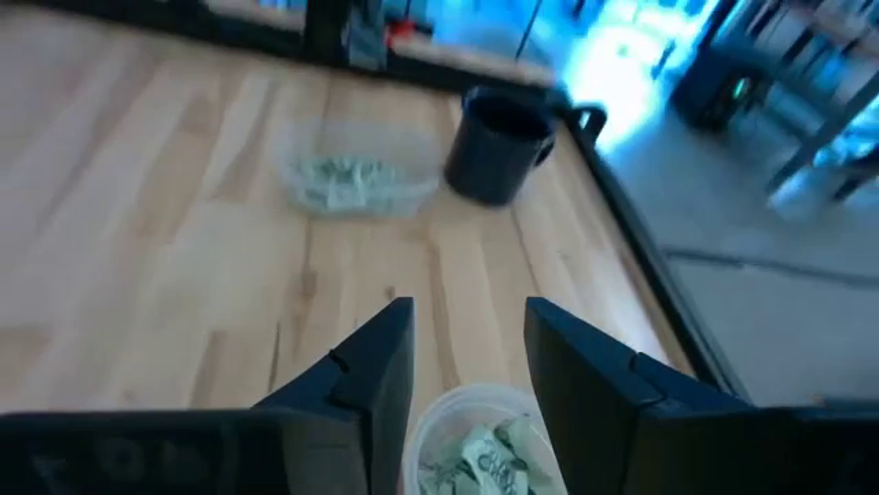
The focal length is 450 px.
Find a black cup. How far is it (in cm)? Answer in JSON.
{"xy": [477, 158], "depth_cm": 44.5}
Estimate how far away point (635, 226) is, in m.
0.51
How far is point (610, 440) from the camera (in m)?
0.07
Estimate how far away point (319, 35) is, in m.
0.57
